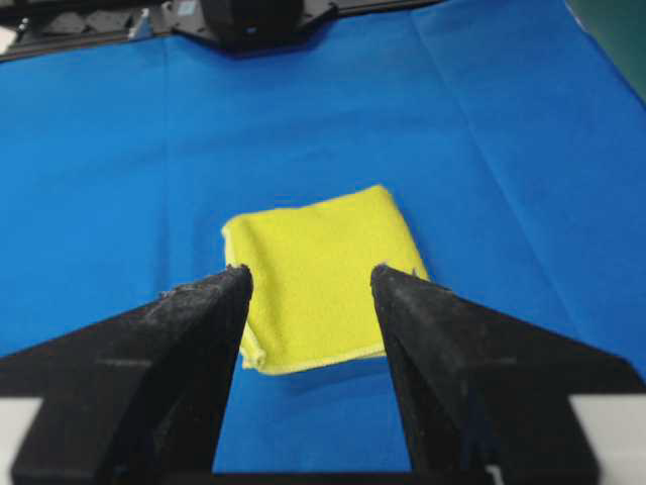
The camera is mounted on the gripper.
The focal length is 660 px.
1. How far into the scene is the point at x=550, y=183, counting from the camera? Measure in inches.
Its depth is about 21 inches.
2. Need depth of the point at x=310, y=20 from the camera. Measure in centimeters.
Looks like 75 centimeters.
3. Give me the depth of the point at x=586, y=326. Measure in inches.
About 17 inches.
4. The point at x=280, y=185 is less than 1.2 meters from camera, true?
yes
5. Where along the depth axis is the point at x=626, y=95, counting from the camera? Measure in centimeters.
It's about 62 centimeters away.
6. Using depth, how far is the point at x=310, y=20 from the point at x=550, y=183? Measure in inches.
roughly 14 inches
